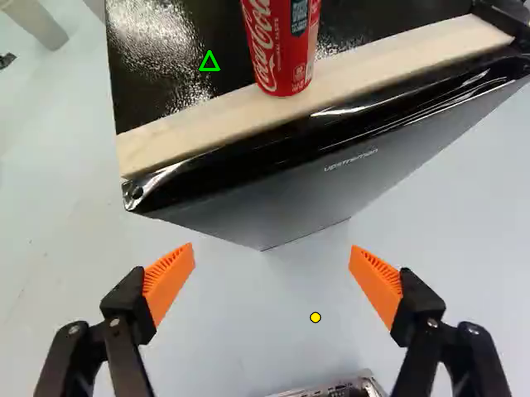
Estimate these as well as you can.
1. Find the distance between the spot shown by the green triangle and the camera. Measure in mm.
227
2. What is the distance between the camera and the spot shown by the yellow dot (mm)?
831
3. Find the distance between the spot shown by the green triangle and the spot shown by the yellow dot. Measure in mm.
911
